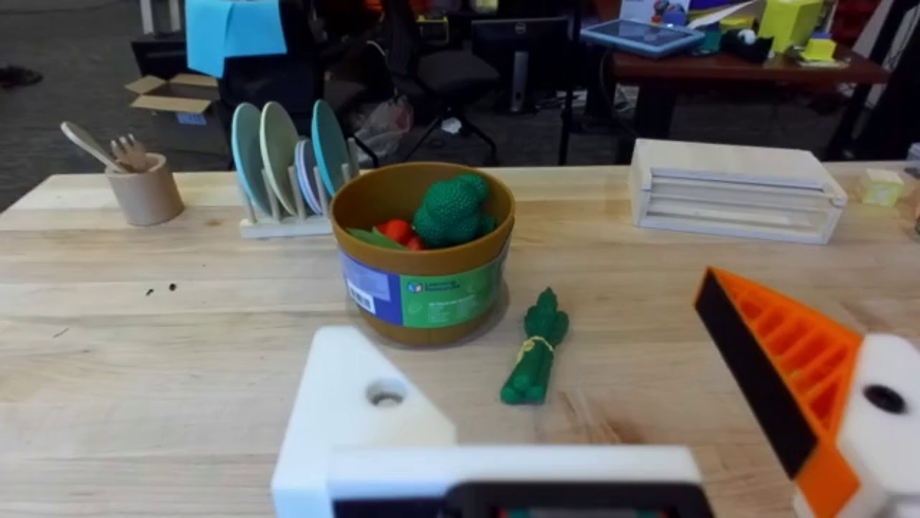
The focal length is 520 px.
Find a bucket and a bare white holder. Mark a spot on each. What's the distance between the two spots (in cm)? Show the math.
Bucket: pixel (423, 292), depth ≈ 36.4 cm
Bare white holder: pixel (260, 225), depth ≈ 53.5 cm
Difference across the image ≈ 18.6 cm
Depth difference = 53.5 - 36.4 = 17.1 cm
Straight-line distance = √(difference across the image² + depth difference²) = √(18.6² + 17.1²) = 25.3 cm
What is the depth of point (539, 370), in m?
0.363
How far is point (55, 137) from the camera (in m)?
3.085
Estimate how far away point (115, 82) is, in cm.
390.4
